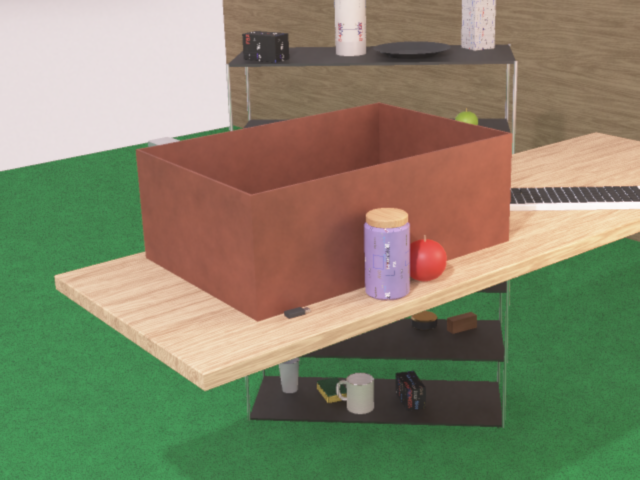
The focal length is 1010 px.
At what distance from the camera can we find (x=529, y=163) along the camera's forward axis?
2.557m

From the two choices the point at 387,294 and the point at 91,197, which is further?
the point at 91,197

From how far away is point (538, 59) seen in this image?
4837mm

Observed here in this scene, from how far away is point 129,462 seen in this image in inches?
117.83

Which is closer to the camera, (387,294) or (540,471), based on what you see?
(387,294)

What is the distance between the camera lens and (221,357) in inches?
61.80

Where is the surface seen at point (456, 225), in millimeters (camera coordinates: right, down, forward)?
(259, -27, 1922)

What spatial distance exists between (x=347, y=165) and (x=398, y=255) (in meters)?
0.551

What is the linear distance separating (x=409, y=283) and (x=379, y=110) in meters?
0.601

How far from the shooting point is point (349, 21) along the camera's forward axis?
9.408ft

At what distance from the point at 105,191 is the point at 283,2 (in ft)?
5.501

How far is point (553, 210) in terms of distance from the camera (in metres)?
2.198

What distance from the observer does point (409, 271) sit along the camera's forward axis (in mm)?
1768

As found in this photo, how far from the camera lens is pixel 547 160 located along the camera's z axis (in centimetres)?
257.8

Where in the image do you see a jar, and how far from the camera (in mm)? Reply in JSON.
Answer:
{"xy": [387, 254], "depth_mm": 1724}

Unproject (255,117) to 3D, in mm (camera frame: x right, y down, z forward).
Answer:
(-435, -826, 6836)

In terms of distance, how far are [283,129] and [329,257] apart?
0.454m

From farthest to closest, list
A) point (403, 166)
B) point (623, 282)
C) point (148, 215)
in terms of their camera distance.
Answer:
1. point (623, 282)
2. point (148, 215)
3. point (403, 166)
